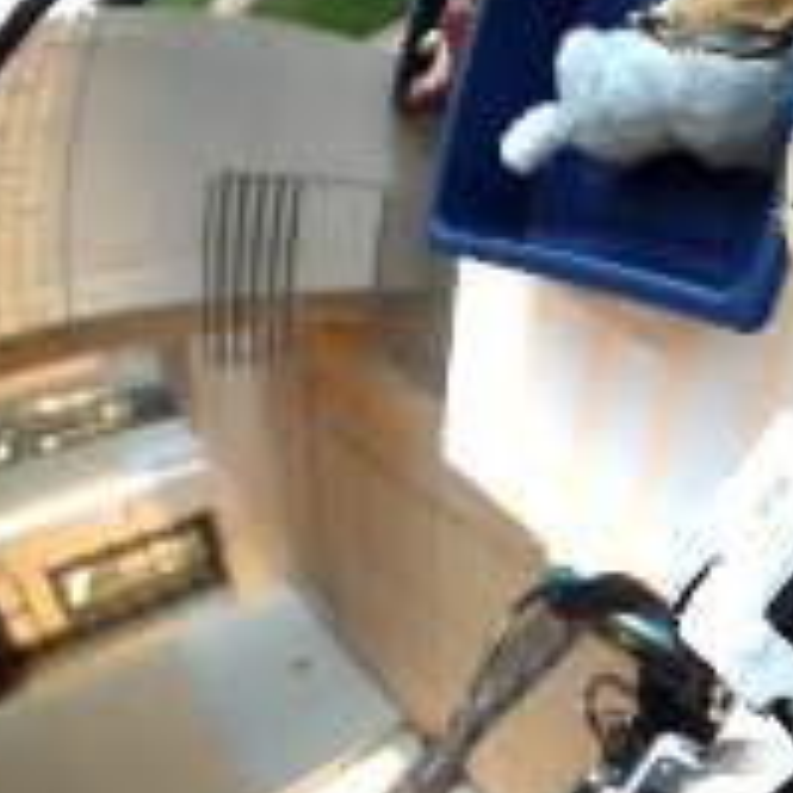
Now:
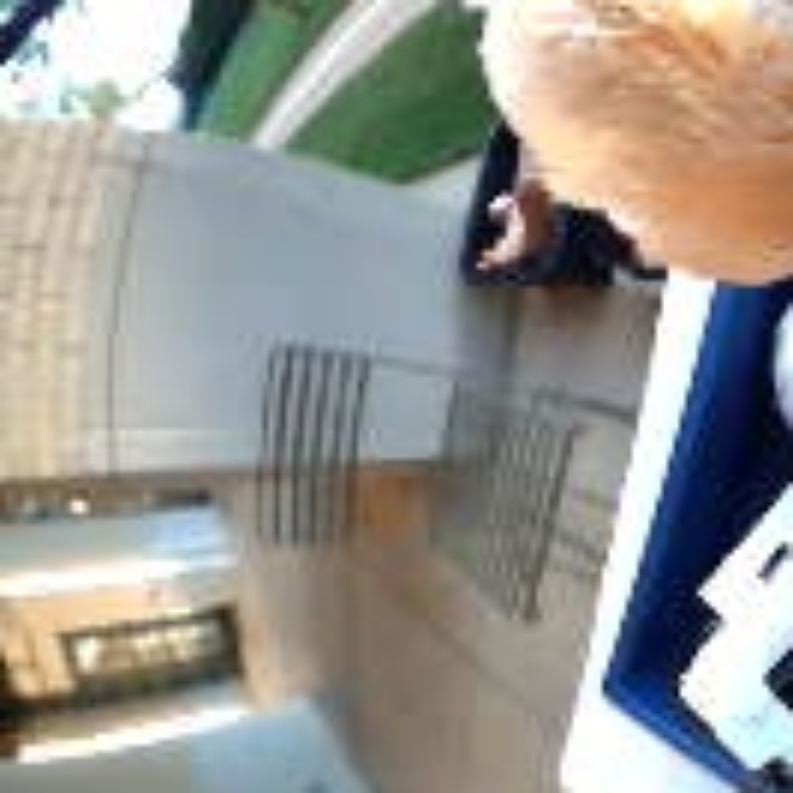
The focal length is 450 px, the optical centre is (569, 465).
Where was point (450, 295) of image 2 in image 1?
[386, 129]
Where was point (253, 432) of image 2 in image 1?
[203, 263]
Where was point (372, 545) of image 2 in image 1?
[329, 402]
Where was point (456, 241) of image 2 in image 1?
[390, 78]
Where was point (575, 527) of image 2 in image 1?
hidden
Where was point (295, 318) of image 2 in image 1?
[238, 156]
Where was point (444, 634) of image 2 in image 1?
[404, 481]
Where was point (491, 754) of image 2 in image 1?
[456, 594]
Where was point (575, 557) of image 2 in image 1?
hidden
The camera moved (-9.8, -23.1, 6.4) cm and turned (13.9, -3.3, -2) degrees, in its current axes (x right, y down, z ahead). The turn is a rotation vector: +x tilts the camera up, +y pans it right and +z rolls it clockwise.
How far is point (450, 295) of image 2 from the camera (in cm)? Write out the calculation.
In image 1: (386, 129)
Lens distortion: too large to triangulate
Depth ≈ 134.0 cm
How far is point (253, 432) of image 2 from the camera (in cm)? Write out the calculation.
In image 1: (203, 263)
Lens distortion: too large to triangulate
Depth ≈ 100.2 cm
